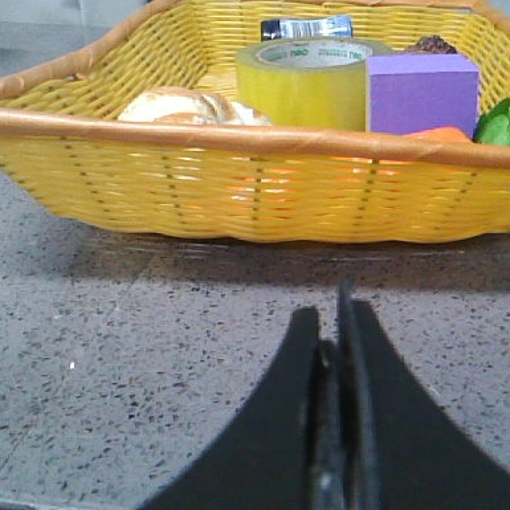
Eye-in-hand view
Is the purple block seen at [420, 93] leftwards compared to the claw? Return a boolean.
false
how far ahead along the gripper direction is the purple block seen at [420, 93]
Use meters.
0.251 m along the approach axis.
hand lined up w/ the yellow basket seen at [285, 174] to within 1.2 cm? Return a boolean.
false
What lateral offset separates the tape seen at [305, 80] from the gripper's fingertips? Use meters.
Approximately 0.016 m to the left.
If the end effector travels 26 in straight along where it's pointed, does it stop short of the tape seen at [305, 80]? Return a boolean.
false
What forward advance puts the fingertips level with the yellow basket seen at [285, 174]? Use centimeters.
14.6 cm forward.
